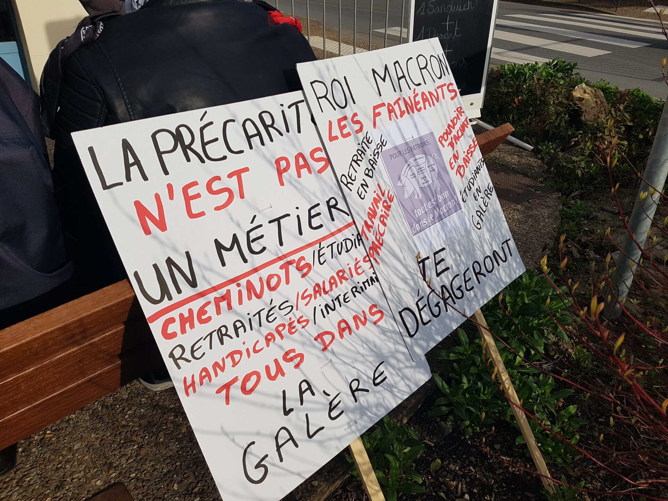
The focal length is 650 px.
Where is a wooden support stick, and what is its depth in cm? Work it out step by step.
Position in the image: (513, 399)
Endpoints: (477, 311), (553, 493)
Size in the image = sqrt((553 - 477)^2 + (493 - 311)^2) = 197 px
Actual size ≈ 51.4 cm
Depth = focal length * actual size / size in the image = 650 * 51.4 / 197 = 169.6 cm
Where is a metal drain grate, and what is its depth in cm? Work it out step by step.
Position in the image: (514, 185)
Endpoints: (487, 169), (550, 192)
Size in the image = sqrt((550 - 487)^2 + (192 - 169)^2) = 67 px
Actual size ≈ 35.0 cm
Depth = focal length * actual size / size in the image = 650 * 35.0 / 67 = 339.6 cm
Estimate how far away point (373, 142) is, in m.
1.52
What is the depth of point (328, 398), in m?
1.32
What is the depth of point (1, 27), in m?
3.85
